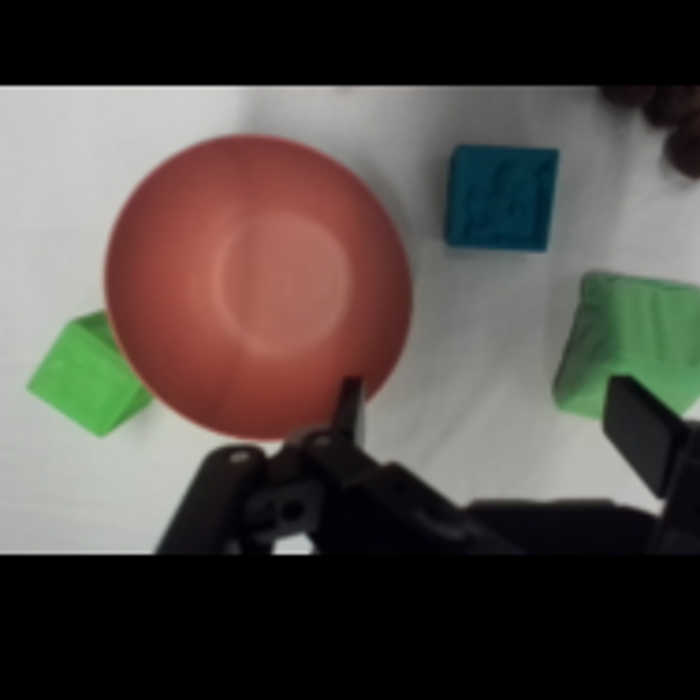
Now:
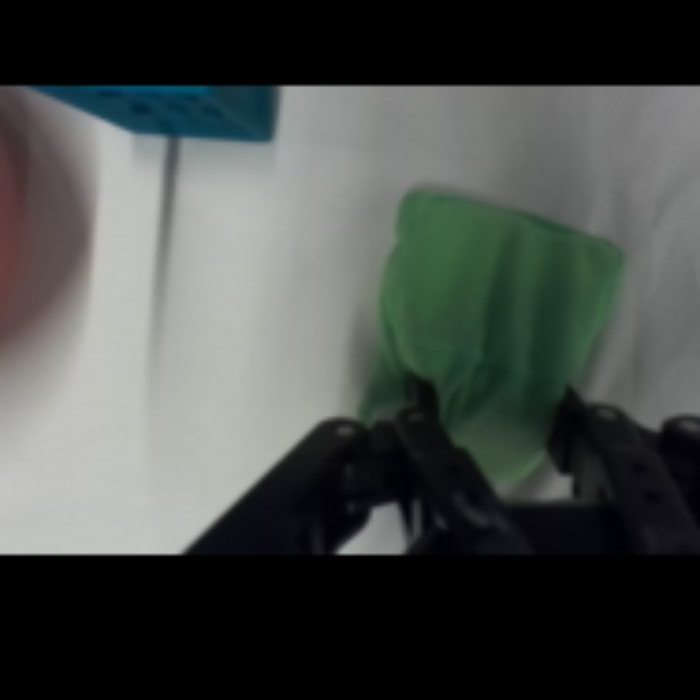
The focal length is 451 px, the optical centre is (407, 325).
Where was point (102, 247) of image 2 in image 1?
[421, 305]
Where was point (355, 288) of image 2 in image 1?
[569, 326]
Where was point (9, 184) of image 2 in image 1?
[374, 272]
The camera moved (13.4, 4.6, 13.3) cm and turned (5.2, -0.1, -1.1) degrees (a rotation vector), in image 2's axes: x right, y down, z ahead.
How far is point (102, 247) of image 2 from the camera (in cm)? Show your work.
In image 1: (421, 305)
Lens distortion: small
Without the rotation = (421, 305) rotated by (-5.2, 0.1, 1.1) degrees = (422, 346)
Parallax in x = 422 − 102 = 320 px
Pixels from centre = 422 − 407 = 15 px
Depth = (focal length × move right − pixels from centre × move ahead) / parallax = (451 × 13.4 − 15 × 13.3) / 320 = (6043.4 − 199.5) / 320 = 5843.9 / 320 = 18.3 cm
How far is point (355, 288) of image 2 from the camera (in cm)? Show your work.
In image 1: (569, 326)
Lens distortion: small
Without the rotation = (569, 326) rotated by (-5.2, 0.1, 1.1) degrees = (570, 370)
Parallax in x = 570 − 355 = 215 px
Pixels from centre = 570 − 407 = 163 px
Depth = (focal length × move right − pixels from centre × move ahead) / parallax = (451 × 13.4 − 163 × 13.3) / 215 = (6043.4 − 2167.9) / 215 = 3875.5 / 215 = 18.0 cm
